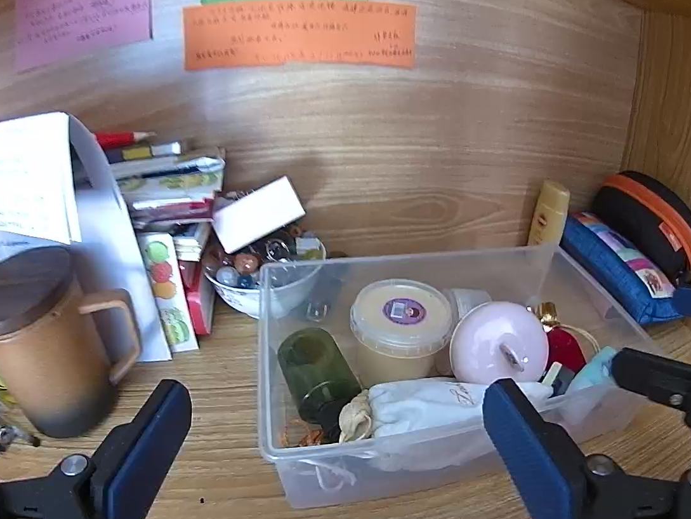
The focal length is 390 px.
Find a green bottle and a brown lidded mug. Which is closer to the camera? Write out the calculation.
Green bottle: pixel (316, 368), depth ≈ 23.3 cm
Brown lidded mug: pixel (47, 337), depth ≈ 18.2 cm
Compare the depths: 18.2 < 23.3
Closer: brown lidded mug
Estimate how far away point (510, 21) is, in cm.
30.8
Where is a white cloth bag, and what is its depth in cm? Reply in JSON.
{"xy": [427, 406], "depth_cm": 17.9}
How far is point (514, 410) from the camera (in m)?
0.089
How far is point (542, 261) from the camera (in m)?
0.320
